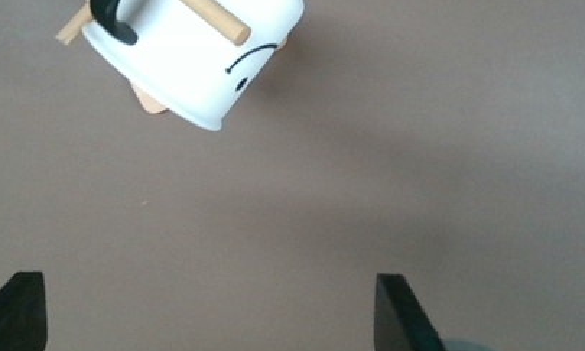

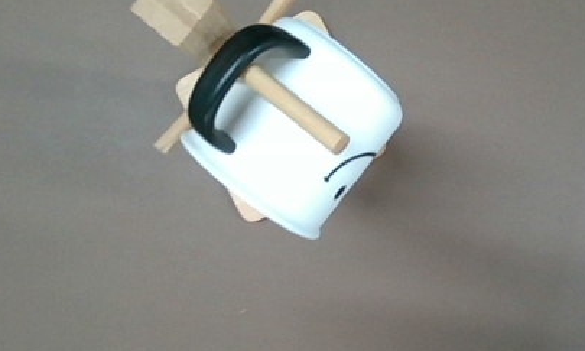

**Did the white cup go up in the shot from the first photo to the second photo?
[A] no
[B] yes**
[A]

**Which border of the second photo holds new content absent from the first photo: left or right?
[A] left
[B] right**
[A]

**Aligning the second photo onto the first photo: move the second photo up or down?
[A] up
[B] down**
[A]

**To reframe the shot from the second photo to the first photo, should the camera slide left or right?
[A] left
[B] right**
[B]

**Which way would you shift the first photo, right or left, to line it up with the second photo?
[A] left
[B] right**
[B]

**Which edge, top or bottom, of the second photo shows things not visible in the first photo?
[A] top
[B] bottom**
[A]

